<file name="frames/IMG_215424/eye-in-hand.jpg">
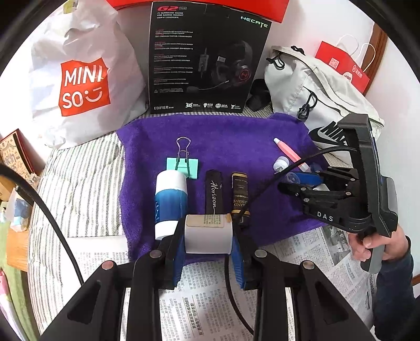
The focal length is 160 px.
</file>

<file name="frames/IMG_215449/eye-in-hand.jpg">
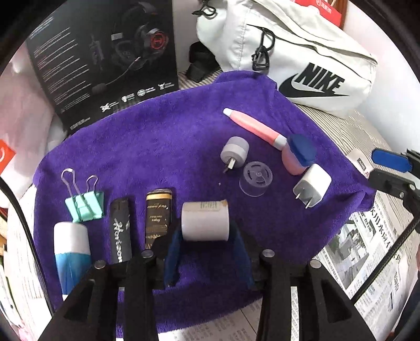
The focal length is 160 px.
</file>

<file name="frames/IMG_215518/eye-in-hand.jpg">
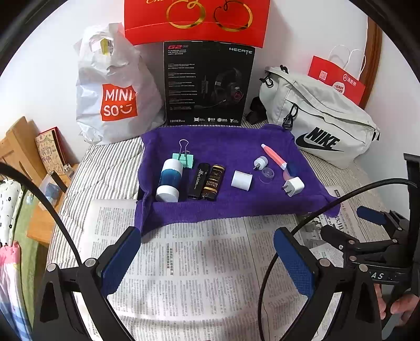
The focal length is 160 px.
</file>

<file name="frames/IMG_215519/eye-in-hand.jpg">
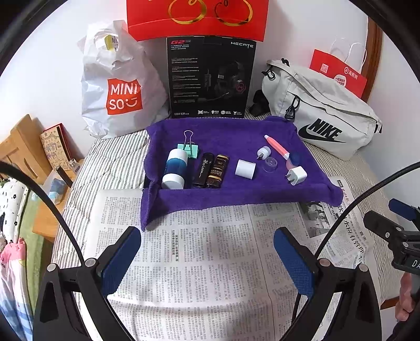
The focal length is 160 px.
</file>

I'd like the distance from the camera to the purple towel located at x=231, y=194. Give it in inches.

9.2

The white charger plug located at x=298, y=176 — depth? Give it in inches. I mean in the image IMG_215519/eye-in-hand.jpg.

10.4

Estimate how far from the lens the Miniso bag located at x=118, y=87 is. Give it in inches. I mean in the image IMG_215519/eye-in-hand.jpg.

10.2

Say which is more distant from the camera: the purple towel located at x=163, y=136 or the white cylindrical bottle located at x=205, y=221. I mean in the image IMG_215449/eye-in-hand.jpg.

purple towel

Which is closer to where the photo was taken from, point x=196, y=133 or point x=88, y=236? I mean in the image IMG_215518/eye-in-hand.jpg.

point x=88, y=236

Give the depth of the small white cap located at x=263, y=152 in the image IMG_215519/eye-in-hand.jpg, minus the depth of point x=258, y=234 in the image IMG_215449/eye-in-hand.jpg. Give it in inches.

7.3

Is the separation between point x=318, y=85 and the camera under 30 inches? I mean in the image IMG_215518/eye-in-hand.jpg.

yes

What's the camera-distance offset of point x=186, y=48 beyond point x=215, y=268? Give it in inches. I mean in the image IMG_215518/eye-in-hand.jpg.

2.4

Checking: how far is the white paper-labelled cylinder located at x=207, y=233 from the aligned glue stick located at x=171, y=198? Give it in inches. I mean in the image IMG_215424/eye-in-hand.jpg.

2.8

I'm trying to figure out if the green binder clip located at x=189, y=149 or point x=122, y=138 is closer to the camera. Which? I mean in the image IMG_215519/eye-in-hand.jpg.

green binder clip located at x=189, y=149

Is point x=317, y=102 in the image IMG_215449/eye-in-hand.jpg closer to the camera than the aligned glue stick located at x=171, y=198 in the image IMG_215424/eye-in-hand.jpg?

no

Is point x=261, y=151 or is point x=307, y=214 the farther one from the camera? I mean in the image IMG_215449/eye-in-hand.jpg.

point x=261, y=151

